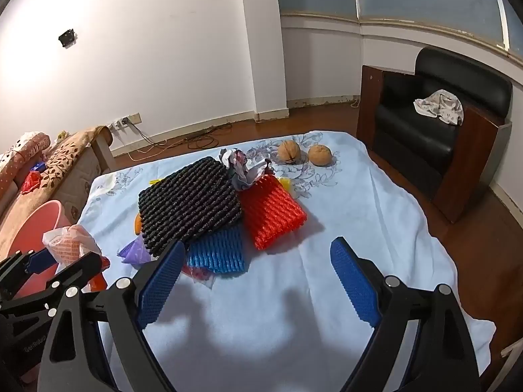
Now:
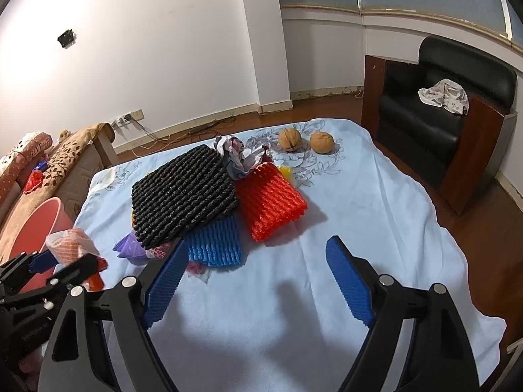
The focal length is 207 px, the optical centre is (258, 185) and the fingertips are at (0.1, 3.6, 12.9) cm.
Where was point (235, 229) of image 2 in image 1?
[238, 238]
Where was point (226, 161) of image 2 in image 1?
[230, 173]
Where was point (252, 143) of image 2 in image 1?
[253, 154]
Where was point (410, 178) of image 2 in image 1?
[403, 190]
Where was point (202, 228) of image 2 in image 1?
[208, 237]
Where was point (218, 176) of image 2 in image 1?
[224, 188]
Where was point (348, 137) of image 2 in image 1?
[345, 150]
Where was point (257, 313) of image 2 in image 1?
[260, 317]
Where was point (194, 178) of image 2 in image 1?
[201, 189]
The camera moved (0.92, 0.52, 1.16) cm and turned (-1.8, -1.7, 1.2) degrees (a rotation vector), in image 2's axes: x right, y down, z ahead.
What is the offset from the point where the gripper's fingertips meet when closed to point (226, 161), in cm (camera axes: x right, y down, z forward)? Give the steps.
Same point in image 1: (230, 173)
Lens distortion: too large to triangulate
Depth by eye ≈ 19.9 cm
Right of the camera = (x − centre x) × depth ÷ focal length = (226 − 258) × 19.9 ÷ 207 = -3.1 cm
Down from the camera = (y − centre y) × depth ÷ focal length = (161 − 185) × 19.9 ÷ 207 = -2.3 cm
From the fingertips = (right, down, depth) − fingertips = (-3.1, -2.3, 19.9) − (0.1, 3.6, 12.9) = (-3.2, -5.9, 7.0) cm
If I closed now, would that point be between the fingertips? no
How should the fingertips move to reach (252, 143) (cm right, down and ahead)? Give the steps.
Same point in image 1: (253, 154)
Lens distortion: small
Corrected for the turn = (253, 154) rotated by (1.8, 1.7, -1.2) degrees = (258, 147)
Disparity in x = 258 − 252 = 6 px, too small to triangulate
Depth by eye ≈ 32.9 cm
Right of the camera = (x − centre x) × depth ÷ focal length = (252 − 258) × 32.9 ÷ 207 = -1.0 cm
Down from the camera = (y − centre y) × depth ÷ focal length = (143 − 185) × 32.9 ÷ 207 = -6.7 cm
From the fingertips = (right, down, depth) − fingertips = (-1.0, -6.7, 32.9) − (0.1, 3.6, 12.9) = (-1.1, -10.3, 20.0) cm
If I closed now, would that point be between the fingertips? no
